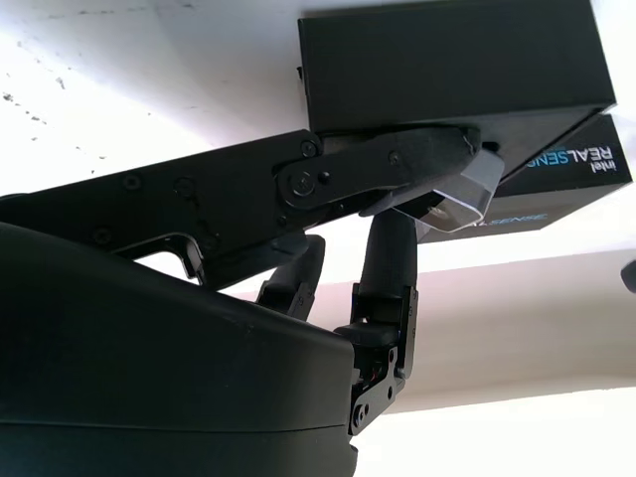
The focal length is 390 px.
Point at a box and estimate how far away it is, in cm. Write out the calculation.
Pixel: (446, 69)
Edges: (306, 87), (612, 87)
Size in the image = 612 - 306 = 306 px
Real size ~ 8.3 cm
Depth = focal length * real size / size in the image = 390 * 8.3 / 306 = 10.6 cm
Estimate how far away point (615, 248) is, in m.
0.722
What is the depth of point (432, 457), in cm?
78.3
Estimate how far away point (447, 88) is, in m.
0.106
